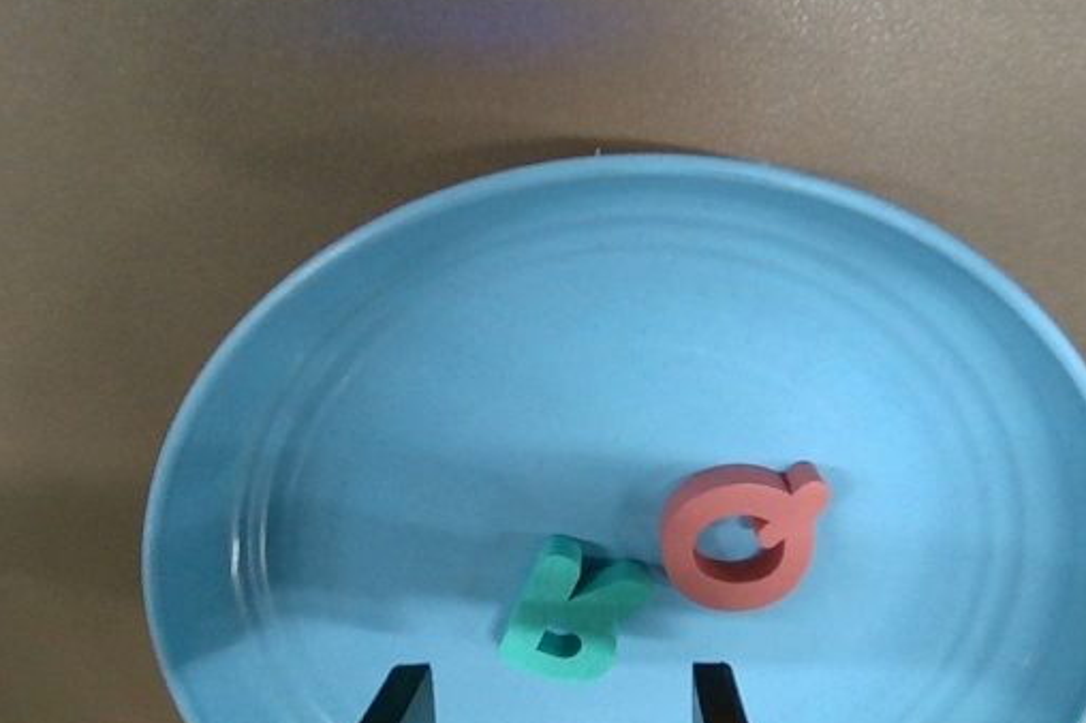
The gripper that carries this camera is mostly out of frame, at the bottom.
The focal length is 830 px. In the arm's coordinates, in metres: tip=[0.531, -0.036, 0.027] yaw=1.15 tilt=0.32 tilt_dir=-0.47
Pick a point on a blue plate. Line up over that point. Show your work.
Blue plate: at (571, 375)
Where the gripper would land: (567, 635)
Gap right in the image ~ 0.002 m
Gap up in the image ~ 0.059 m
Image right, in the arm's axes = (cos(yaw), sin(yaw)) = (cos(1.15), sin(1.15)) = (0.408, 0.913)
Image up, in the arm's axes = (-sin(yaw), cos(yaw)) = (-0.913, 0.408)
Move = gap right * image right + gap up * image up = 0.002 * (0.408, 0.913) + 0.059 * (-0.913, 0.408) = (-0.053, 0.026) m
Target = tip + move = (0.531, -0.036) + (-0.053, 0.026) = (0.478, -0.010) m
Length of the move = sqrt((-0.053)**2 + 0.026**2) = 0.059 m
Lined up before the move (within 0.02 m)? 0.059 >= 0.02, so no
